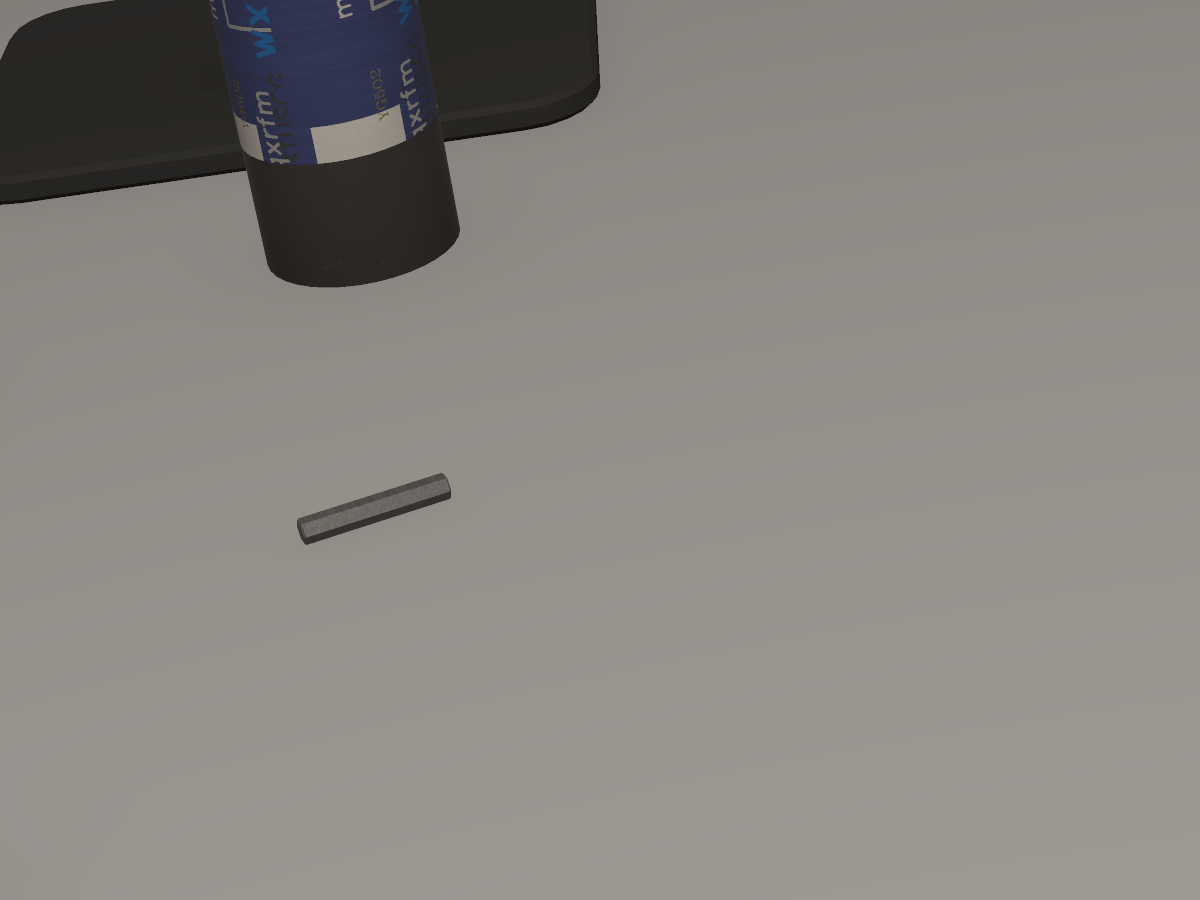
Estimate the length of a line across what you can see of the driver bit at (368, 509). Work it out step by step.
Actual span ≈ 4.0 cm
Opposite edges: (299, 532), (448, 484)
Apparent span = √((448 - 299)² + (532 - 484)²) = 157 px
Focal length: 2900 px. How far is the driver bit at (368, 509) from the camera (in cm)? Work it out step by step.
Depth = focal length · actual span / apparent span = 2900 · 4.0 / 157 = 73.9 cm
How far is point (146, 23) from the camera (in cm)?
107.2
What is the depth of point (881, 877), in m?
0.58
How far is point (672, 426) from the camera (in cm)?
75.6
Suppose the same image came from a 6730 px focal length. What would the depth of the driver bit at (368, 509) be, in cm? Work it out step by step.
Depth = focal length · actual span / apparent span = 6730 · 4.0 / 157 = 171.5 cm
